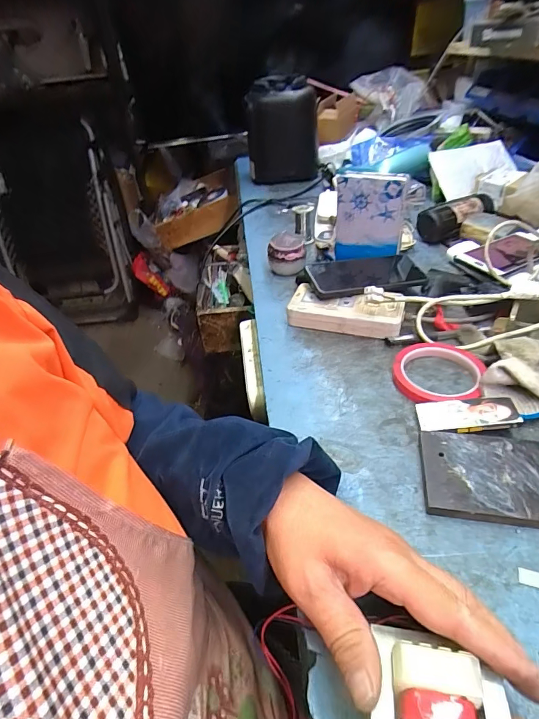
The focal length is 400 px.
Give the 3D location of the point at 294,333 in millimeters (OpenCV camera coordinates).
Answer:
(34, -35, 543)

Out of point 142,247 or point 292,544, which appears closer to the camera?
point 292,544

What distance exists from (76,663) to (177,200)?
1.550 meters

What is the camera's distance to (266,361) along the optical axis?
507mm

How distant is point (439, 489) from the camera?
333mm

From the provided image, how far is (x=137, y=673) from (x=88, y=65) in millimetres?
2271

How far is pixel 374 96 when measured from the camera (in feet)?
3.806

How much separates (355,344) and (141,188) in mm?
1964

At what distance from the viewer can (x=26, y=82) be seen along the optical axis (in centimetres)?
173.6

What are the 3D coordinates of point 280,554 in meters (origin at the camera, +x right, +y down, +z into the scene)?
(0.007, 0.119, 0.245)

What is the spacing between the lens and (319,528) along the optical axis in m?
0.244

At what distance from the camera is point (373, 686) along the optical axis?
0.666 ft

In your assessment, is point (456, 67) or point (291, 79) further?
point (456, 67)

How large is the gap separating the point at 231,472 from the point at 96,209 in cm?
200.4

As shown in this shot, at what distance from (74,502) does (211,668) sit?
0.531 feet

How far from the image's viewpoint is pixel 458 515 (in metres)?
0.325

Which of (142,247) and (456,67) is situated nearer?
(456,67)

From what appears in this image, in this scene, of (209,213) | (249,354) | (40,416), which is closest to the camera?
(40,416)

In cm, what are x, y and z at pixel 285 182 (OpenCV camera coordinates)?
(4.1, -46.9, 105.9)

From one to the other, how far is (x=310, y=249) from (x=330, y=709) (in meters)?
0.633

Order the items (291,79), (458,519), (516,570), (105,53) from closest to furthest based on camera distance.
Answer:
(516,570) → (458,519) → (291,79) → (105,53)

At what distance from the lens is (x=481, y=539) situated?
31.1 centimetres

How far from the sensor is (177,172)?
1.892 meters
